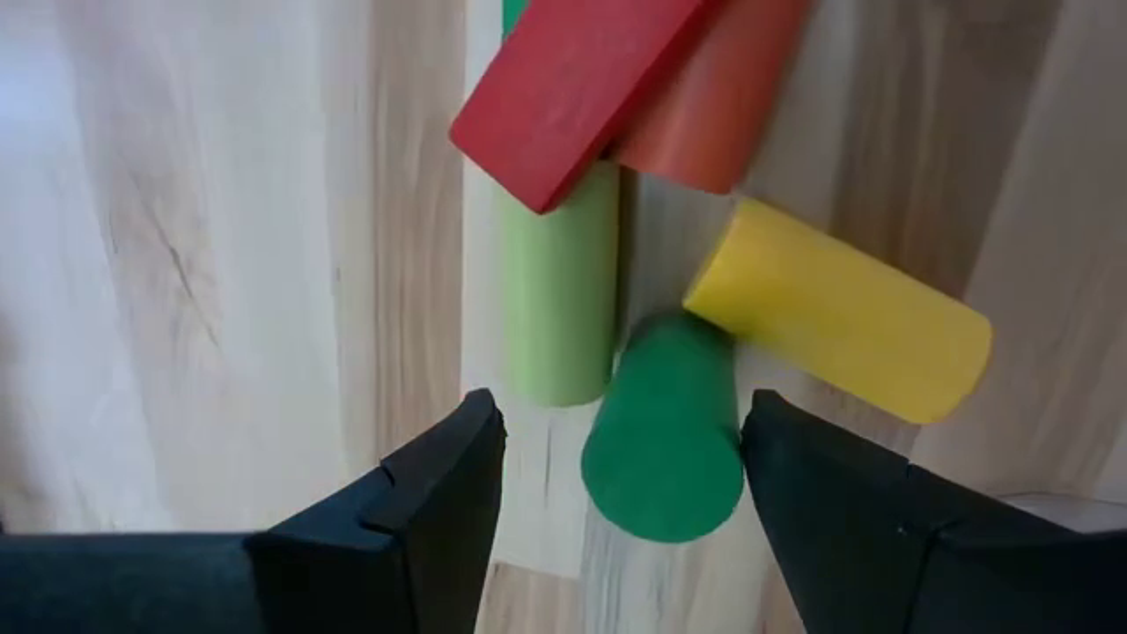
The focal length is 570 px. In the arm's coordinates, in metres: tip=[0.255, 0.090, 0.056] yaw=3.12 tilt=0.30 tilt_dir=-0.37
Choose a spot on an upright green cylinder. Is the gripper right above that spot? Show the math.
Upright green cylinder: pixel (664, 448)
Spot straight below the gripper: (621, 422)
Offset right in the image ≈ 0.009 m
Offset up in the image ≈ -0.001 m
Image right, in the arm's axes = (cos(yaw), sin(yaw)) = (cos(3.12), sin(3.12)) = (-1.000, 0.022)
Image up, in the arm's axes = (-sin(yaw), cos(yaw)) = (-0.022, -1.000)
Move = offset right * image right + offset up * image up = 0.009 * (-1.000, 0.022) + (-0.001) * (-0.022, -1.000) = (-0.009, 0.001) m
Target = tip + move = (0.255, 0.090) + (-0.009, 0.001) = (0.246, 0.091) m
Length of the move = sqrt((-0.009)^2 + 0.001^2) = 0.009 m
Lined up (within 0.02 m)? 0.009 < 0.02, so yes
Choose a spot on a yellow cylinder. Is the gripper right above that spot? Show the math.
Yellow cylinder: pixel (846, 326)
Spot straight below the gripper: (621, 422)
Offset right in the image ≈ 0.043 m
Offset up in the image ≈ 0.015 m
Image right, in the arm's axes = (cos(yaw), sin(yaw)) = (cos(3.12), sin(3.12)) = (-1.000, 0.022)
Image up, in the arm's axes = (-sin(yaw), cos(yaw)) = (-0.022, -1.000)
Move = offset right * image right + offset up * image up = 0.043 * (-1.000, 0.022) + 0.015 * (-0.022, -1.000) = (-0.043, -0.014) m
Target = tip + move = (0.255, 0.090) + (-0.043, -0.014) = (0.212, 0.076) m
Length of the move = sqrt((-0.043)^2 + (-0.014)^2) = 0.045 m
Lined up (within 0.02 m)? 0.045 >= 0.02, so no
